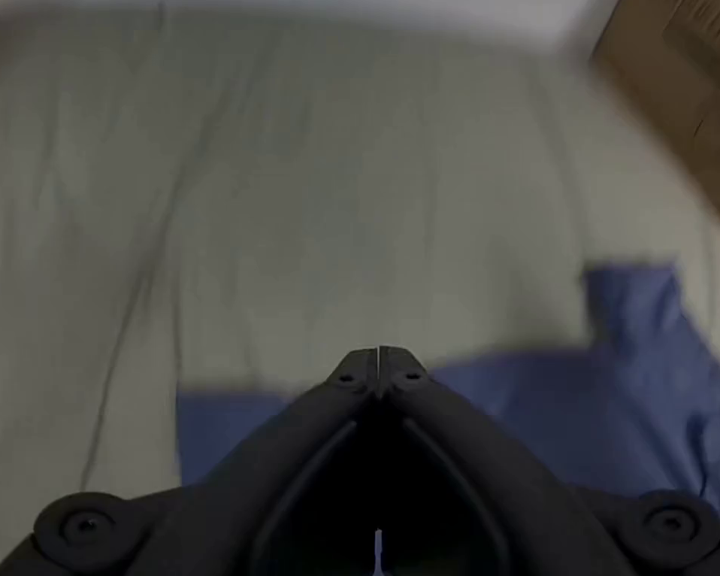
Question: How far is the point at column 700, row 31 from where the picture was taken? Use centimetres. Format: JSON
Answer: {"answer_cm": 57.5}

Question: Is the point at column 591, row 177 less than 20 cm away from where the picture was taken? Format: JSON
Answer: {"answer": false}

Question: I'm checking: the point at column 327, row 77 further than 30 cm from the camera? Format: JSON
Answer: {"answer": true}

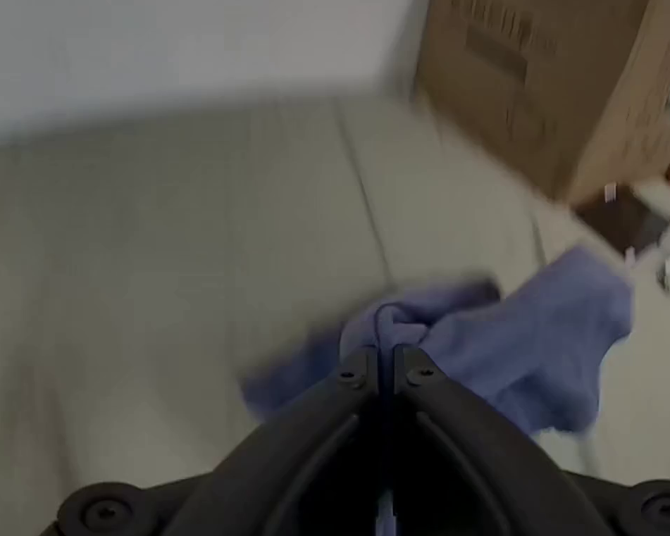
Question: How far is the point at column 234, row 0 from where the picture was taken? Use centimetres. Format: JSON
Answer: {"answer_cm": 71.7}

Question: Is the point at column 445, row 125 less than 200 cm away from where the picture was taken? Format: JSON
Answer: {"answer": true}

Question: I'm checking: the point at column 580, row 101 further than 30 cm from the camera? Format: JSON
Answer: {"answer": true}

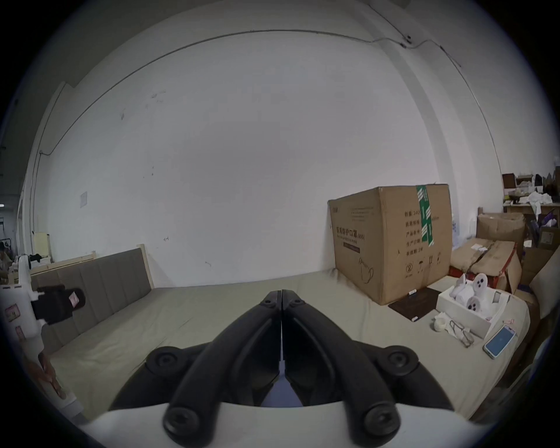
Question: How far is the point at column 249, row 254 from where the picture was taken? Use centimetres. Format: JSON
Answer: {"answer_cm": 113.7}

Question: Is the point at column 320, row 173 less than 200 cm away from where the picture was taken? Format: JSON
Answer: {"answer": true}

Question: I'm checking: the point at column 279, row 217 further than 77 cm from the camera? Format: JSON
Answer: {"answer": true}

